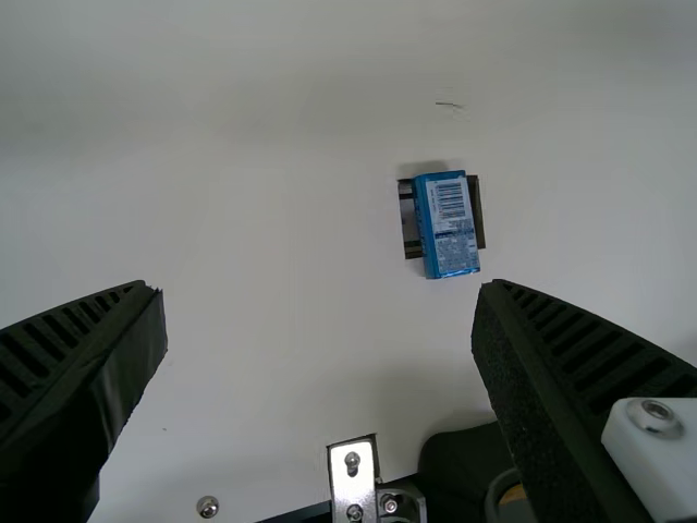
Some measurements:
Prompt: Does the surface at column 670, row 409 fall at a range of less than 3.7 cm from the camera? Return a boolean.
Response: false

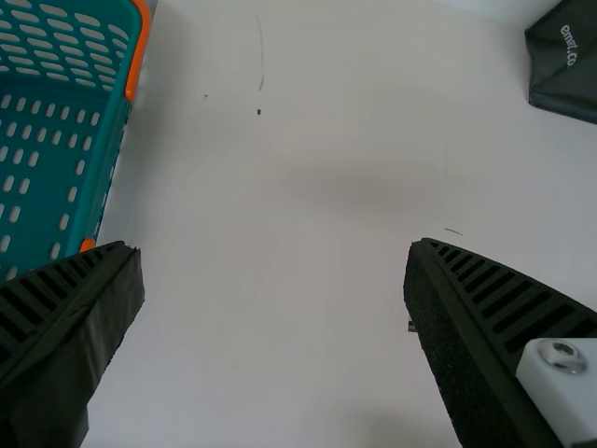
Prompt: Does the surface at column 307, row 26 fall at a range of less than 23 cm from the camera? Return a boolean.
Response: false

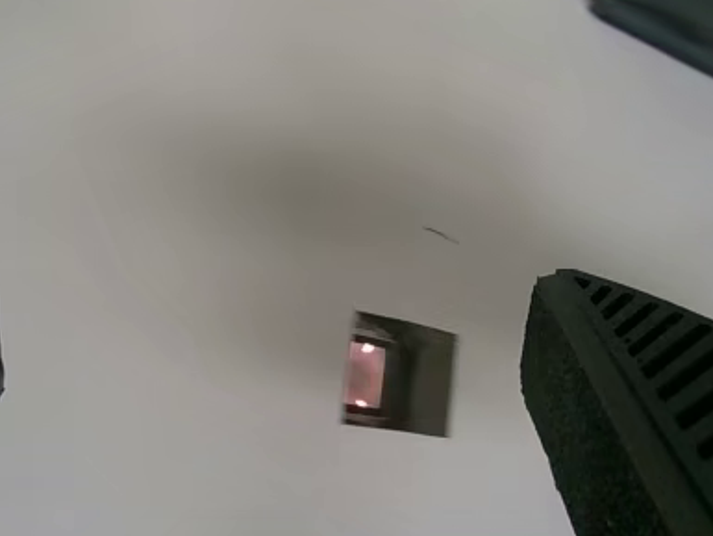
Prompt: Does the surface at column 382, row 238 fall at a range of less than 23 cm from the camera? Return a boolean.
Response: false

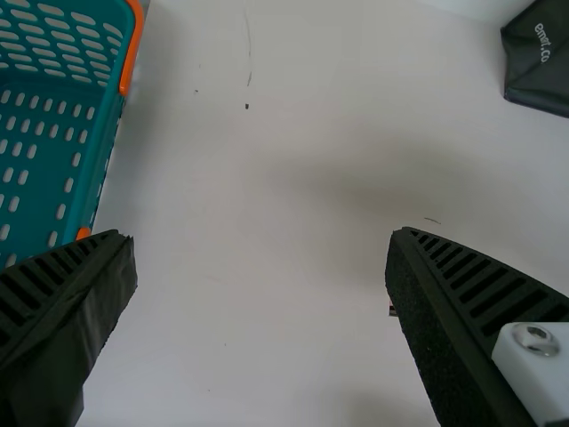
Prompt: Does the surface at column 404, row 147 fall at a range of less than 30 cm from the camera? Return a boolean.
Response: false

